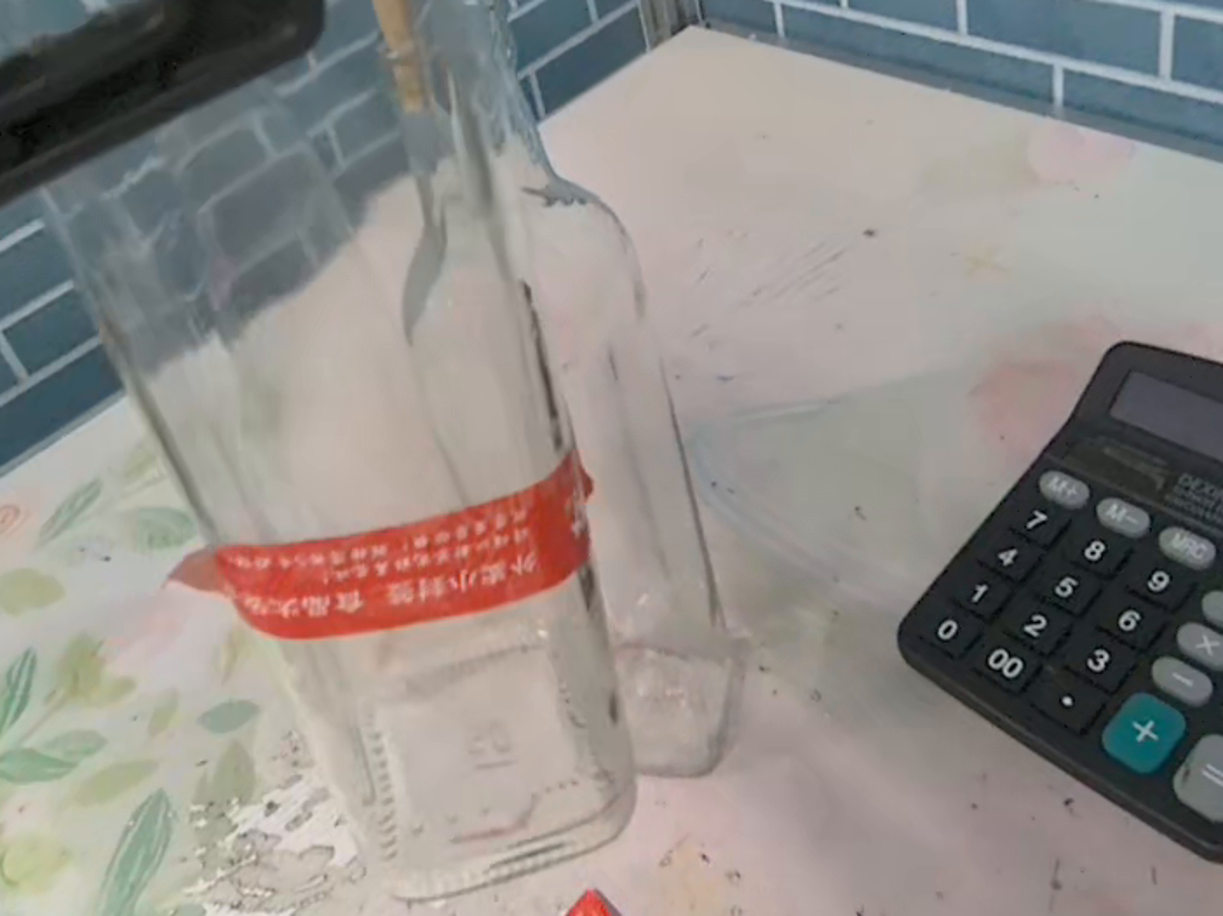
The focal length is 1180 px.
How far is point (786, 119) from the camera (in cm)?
72.7
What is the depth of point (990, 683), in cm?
39.2
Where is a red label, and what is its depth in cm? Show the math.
Location: (445, 566)
Endpoints: (237, 610), (585, 517)
Apparent size = sqrt((585 - 237)^2 + (610 - 517)^2) = 360 px
Physical size: about 5.5 cm
Distance = focal length * physical size / apparent size = 1180 * 5.5 / 360 = 18.0 cm
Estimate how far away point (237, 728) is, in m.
0.486
